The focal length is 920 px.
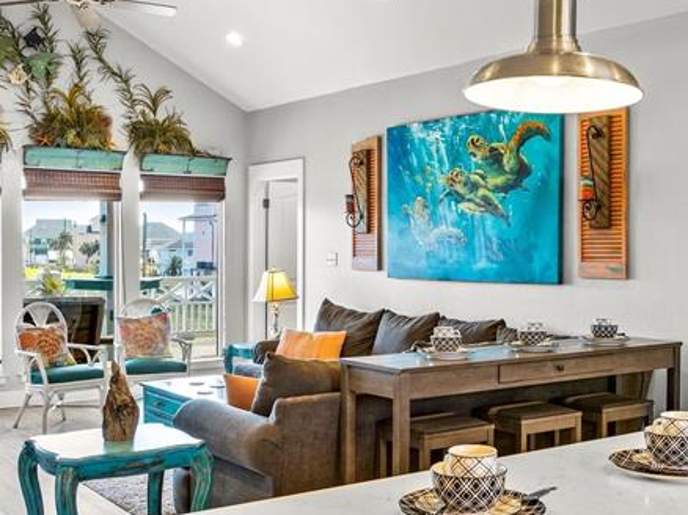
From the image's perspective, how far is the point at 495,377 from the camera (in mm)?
4471

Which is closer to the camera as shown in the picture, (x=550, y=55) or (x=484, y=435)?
(x=550, y=55)

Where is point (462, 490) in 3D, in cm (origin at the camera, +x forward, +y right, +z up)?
(163, 21, -42)

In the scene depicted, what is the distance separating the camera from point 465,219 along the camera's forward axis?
21.6 ft

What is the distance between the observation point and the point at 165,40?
846 cm

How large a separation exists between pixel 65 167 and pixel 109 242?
794mm

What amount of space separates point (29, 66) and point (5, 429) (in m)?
3.09

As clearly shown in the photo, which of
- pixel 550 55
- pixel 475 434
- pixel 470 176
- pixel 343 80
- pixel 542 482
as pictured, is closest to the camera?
pixel 550 55

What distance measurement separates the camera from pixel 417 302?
7149 millimetres

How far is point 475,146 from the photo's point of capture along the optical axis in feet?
21.2

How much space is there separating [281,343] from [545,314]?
1.98 metres

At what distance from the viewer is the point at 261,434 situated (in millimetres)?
4062

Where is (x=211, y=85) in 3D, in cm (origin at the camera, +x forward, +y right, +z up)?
(898, -127, 165)

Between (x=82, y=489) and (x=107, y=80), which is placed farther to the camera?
(x=107, y=80)

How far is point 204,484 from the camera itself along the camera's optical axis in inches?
158

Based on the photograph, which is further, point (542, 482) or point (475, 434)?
point (475, 434)

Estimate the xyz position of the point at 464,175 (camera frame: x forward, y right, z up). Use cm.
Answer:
(657, 86, 59)

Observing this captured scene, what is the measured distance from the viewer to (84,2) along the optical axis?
17.4 ft

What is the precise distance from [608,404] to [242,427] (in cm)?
205

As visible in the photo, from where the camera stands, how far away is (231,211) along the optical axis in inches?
362

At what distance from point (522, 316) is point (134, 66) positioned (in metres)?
4.43

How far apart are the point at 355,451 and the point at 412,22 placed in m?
3.32

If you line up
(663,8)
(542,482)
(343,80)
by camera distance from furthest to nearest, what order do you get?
(343,80)
(663,8)
(542,482)
